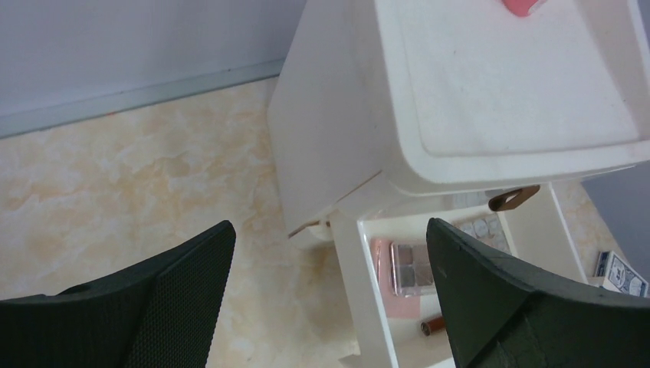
Can you tell how far the point at <405, 285> is from the camera (metres)? Answer in JSON.
Answer: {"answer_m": 0.315}
Can you tell if the point at <105, 353> is more than 0.14 m away from the camera? Answer in JSON.
Answer: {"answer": false}
quick q: the point at <268, 60> under 0.6 m from the cam? Answer in JSON.
Answer: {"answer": true}
